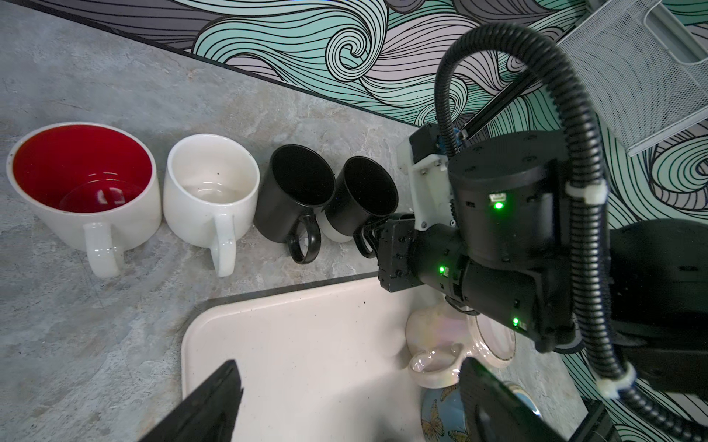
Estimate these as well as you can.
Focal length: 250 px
<question>Where is the red-lined white mug seen at 81,180 left-right relative to the gripper fingers, and how far? Give it in cm.</question>
<answer>24.9 cm to the left.</answer>
<question>In the approach direction, what's the distance between the fingertips and the red-lined white mug seen at 81,180? Give it in cm.</question>
<answer>16.9 cm.</answer>
<question>Gripper vs the red-lined white mug seen at 81,180 in the camera picture: move up or move down to point straight at it?</question>
<answer>Up.</answer>
